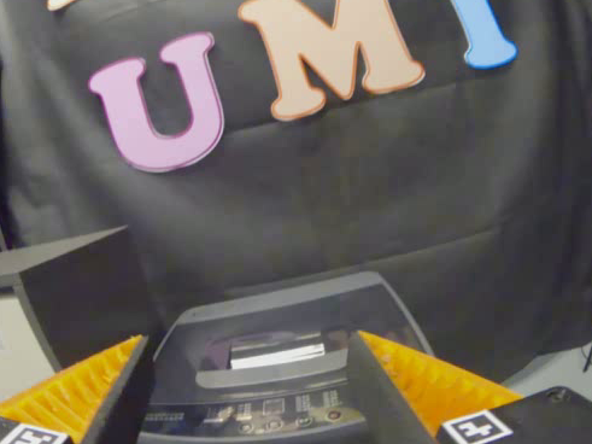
Q: is the washing machine @ (274, 408) nearer to camera compared to the spot at pixel (493, 345)
Yes or no?
A: Yes
Q: Which one is farther, camera-wise: the spot at pixel (59, 263) or the spot at pixel (54, 403)? Answer in a sentence.
A: The spot at pixel (59, 263) sits farther back.
Q: please estimate depth for the spot at pixel (24, 206)
Answer in a sentence.
A: The camera is 82.8 cm from the spot at pixel (24, 206).
